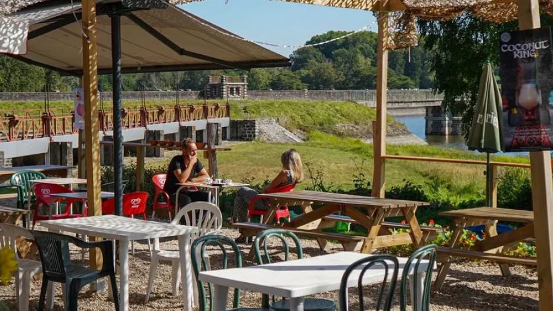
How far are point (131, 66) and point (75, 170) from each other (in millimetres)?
11236

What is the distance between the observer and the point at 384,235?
8.17 m

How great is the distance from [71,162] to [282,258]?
16.9 meters

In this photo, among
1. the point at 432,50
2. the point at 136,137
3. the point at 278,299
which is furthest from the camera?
the point at 136,137

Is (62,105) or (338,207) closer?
(338,207)

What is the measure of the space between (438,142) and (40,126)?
33070mm

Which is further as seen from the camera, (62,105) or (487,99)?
(62,105)

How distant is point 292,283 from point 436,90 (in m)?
10.8

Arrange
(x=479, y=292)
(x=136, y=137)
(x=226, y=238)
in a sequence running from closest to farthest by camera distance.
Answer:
(x=226, y=238) → (x=479, y=292) → (x=136, y=137)

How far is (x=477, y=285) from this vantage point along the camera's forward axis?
761 cm

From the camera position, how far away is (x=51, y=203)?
988cm

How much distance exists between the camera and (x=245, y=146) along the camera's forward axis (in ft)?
129

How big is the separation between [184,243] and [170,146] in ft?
19.5

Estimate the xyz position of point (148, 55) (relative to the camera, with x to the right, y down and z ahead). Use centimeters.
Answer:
(-158, -124, 1112)

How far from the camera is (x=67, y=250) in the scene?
5.70 meters

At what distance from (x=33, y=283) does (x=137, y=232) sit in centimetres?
167

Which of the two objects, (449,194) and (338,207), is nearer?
(338,207)

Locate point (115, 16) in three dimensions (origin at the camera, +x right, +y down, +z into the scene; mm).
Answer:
(-1432, -1231, 7973)

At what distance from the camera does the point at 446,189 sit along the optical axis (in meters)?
17.0

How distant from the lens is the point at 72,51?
1098 cm

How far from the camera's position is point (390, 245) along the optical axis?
808 cm

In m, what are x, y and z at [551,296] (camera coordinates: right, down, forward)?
(1.42, 0.73, 4.62)

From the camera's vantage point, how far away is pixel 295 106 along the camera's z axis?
59.1 m
